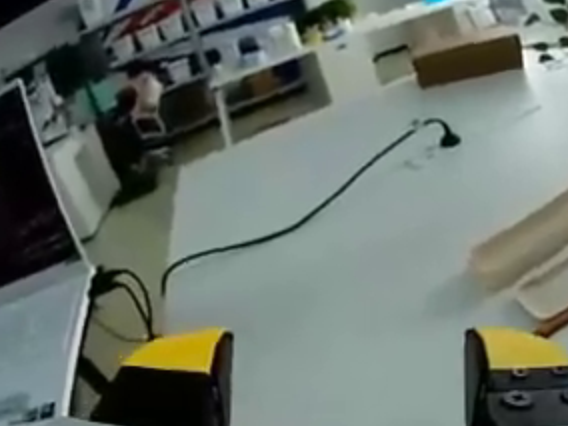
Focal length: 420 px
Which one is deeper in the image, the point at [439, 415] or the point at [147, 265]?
The point at [147, 265].
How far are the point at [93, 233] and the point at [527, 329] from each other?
371 cm.
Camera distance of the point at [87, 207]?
354 cm.
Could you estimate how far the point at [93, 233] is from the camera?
351 cm.
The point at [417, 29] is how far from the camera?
355 cm.
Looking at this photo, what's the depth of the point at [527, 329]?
33 cm.
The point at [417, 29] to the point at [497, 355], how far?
404 cm.
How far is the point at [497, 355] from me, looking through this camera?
9 cm.
